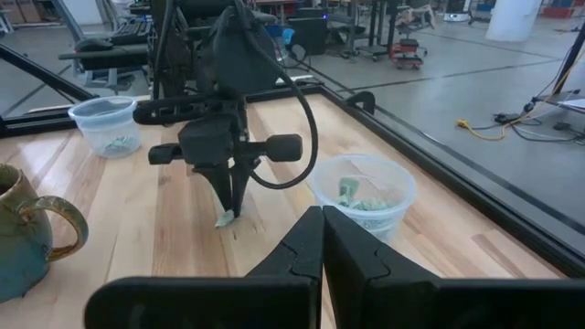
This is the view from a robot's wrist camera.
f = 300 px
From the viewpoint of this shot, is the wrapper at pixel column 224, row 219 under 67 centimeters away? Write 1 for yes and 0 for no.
1
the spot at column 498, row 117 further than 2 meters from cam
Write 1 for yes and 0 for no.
1
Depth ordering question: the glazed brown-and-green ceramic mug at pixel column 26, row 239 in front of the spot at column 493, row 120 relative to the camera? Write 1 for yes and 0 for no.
1
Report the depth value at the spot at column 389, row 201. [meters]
roughly 0.331 meters
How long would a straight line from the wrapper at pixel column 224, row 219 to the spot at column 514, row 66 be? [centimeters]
roughly 506.7 centimeters
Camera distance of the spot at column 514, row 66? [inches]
roughly 160.6 inches
